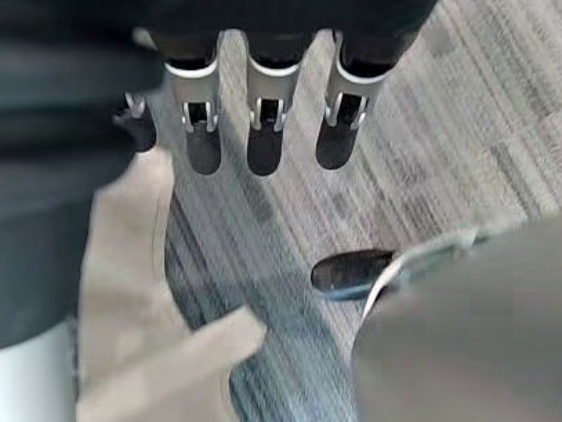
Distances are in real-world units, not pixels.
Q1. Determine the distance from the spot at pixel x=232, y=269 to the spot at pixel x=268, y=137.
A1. 17.6 inches

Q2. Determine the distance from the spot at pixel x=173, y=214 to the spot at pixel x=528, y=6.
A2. 20.8 inches

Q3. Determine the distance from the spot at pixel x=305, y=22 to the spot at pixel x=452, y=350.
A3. 4.1 inches

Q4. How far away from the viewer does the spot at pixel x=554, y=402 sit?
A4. 3.8 inches

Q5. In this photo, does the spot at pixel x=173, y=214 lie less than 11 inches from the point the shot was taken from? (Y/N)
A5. N

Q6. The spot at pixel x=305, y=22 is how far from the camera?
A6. 3.0 inches

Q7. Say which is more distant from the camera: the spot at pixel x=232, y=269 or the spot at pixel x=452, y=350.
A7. the spot at pixel x=232, y=269

